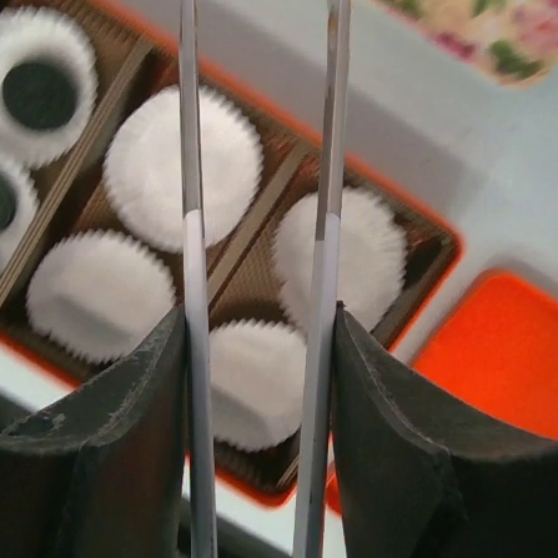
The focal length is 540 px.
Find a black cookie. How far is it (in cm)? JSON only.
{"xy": [36, 84], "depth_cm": 33.0}
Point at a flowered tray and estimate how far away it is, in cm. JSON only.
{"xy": [503, 9], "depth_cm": 32.3}
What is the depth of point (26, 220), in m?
0.34
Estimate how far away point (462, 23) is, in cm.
32.5
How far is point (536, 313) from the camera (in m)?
0.35
